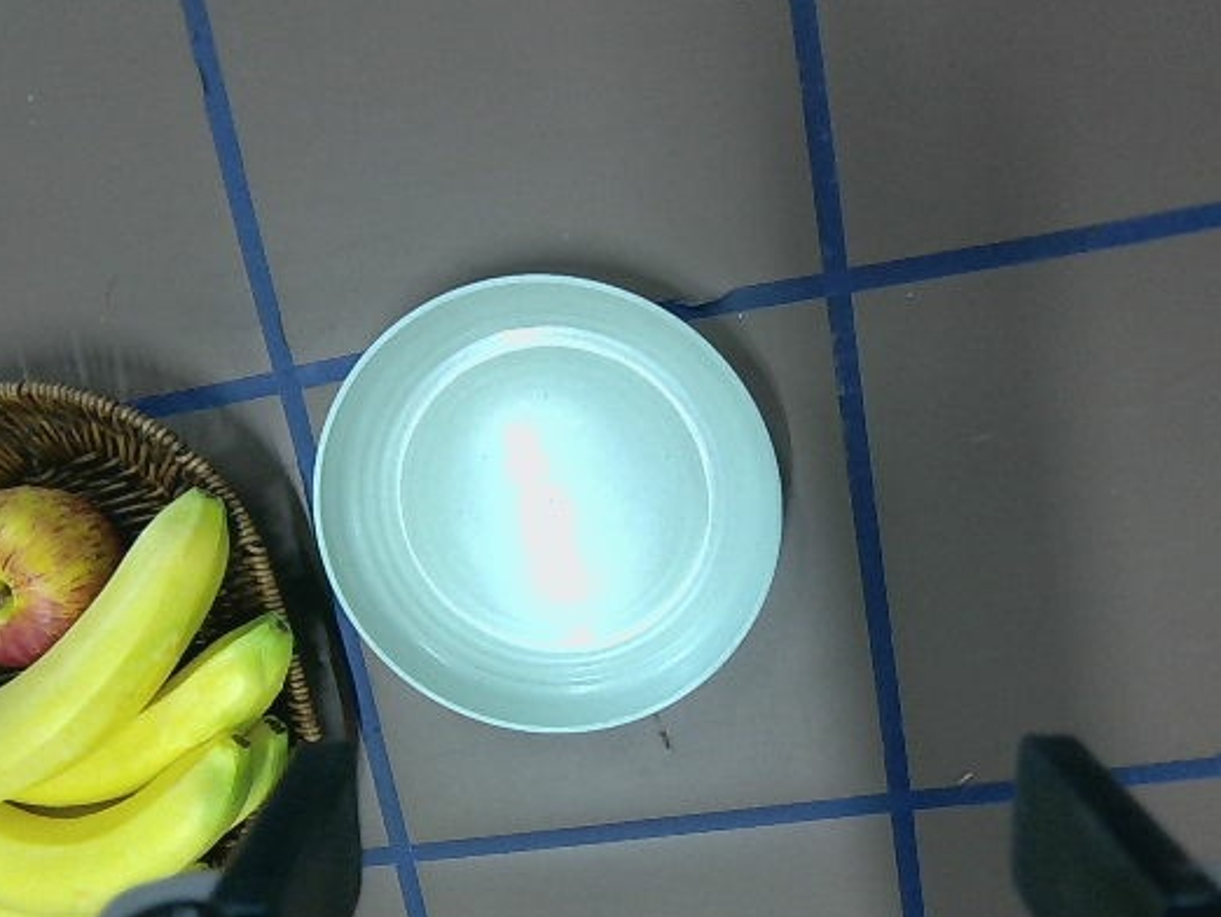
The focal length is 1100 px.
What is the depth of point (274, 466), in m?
0.485
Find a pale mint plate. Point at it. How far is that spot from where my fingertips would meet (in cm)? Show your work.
Where the fingertips would meet: pixel (684, 760), depth ≈ 15.9 cm
Pale mint plate: pixel (548, 480), depth ≈ 46.9 cm
Forward = object depth − fingertip depth = 46.9 − 15.9 = 31.0 cm
Right of the fingertips ≈ -3.6 cm
Down from the fingertips ≈ -4.4 cm
Distance = √(forward² + right² + down²) = √(31.0² + (-3.6)² + (-4.4)²) = 31.5 cm
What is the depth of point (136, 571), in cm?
43.1
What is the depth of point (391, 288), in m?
0.460
